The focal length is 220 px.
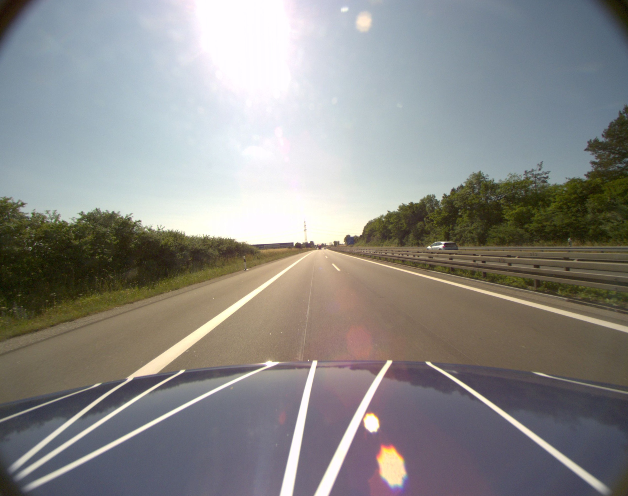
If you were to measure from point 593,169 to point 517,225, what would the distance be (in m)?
7.76

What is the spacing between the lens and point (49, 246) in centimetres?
798

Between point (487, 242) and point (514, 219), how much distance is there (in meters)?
5.76

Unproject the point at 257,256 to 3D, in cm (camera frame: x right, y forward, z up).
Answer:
(-809, 3071, -90)

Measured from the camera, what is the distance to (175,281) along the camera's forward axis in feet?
40.0

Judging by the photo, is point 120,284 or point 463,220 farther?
point 463,220

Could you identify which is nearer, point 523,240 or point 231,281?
point 231,281

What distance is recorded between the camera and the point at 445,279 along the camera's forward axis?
984 cm

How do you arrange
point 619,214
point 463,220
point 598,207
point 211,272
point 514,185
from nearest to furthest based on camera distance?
point 211,272 < point 619,214 < point 598,207 < point 514,185 < point 463,220

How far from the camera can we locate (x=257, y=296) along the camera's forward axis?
25.8 feet

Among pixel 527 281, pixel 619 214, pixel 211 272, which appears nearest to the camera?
pixel 527 281

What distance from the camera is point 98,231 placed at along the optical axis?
29.7 feet

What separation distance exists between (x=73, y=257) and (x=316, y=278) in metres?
9.93

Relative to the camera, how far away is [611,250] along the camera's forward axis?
14695mm

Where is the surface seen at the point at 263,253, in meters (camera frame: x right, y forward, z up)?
(-8.62, 36.65, -0.55)

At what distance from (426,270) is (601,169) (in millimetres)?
26888

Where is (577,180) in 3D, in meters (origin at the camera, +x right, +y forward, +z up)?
(27.03, 22.75, 7.19)

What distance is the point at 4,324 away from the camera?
5408 millimetres

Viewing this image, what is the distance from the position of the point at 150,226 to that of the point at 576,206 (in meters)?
36.3

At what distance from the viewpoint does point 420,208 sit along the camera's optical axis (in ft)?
183

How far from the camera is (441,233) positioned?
45929 millimetres

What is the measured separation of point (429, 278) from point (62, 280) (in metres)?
14.8

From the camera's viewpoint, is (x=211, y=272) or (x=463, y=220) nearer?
(x=211, y=272)
